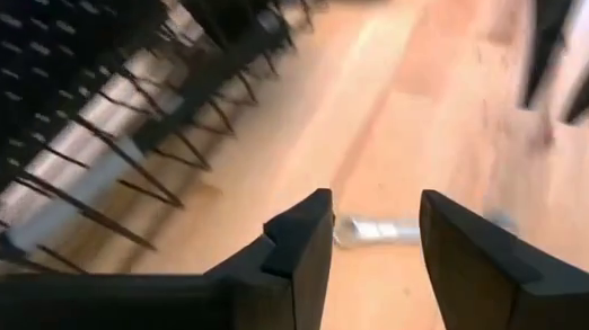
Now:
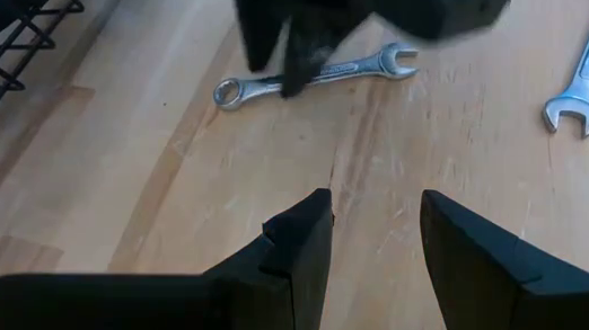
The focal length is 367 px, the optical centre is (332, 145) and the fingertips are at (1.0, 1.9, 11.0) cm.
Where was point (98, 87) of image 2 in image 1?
[225, 190]
